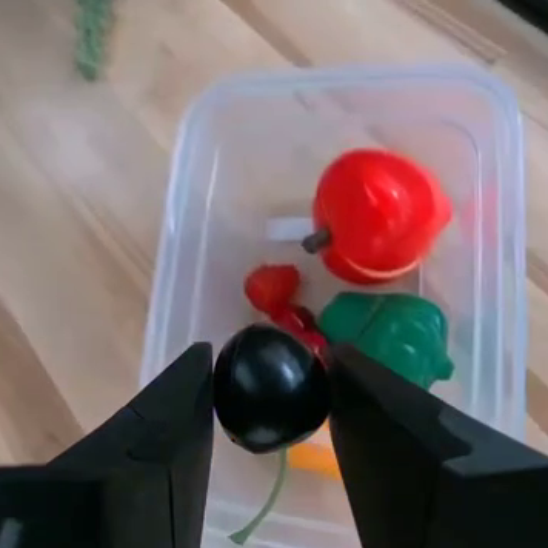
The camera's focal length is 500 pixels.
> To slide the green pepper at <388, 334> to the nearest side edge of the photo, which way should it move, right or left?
right
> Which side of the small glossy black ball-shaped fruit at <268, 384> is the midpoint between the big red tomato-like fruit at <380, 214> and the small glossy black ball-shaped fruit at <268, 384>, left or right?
right
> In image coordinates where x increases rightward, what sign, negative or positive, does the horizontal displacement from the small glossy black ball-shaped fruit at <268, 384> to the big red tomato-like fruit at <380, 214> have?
positive
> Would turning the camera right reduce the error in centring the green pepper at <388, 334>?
yes
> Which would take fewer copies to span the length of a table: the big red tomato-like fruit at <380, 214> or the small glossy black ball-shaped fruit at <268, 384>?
the big red tomato-like fruit
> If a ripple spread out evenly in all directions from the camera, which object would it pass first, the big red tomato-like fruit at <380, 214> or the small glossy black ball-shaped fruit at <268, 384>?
the small glossy black ball-shaped fruit
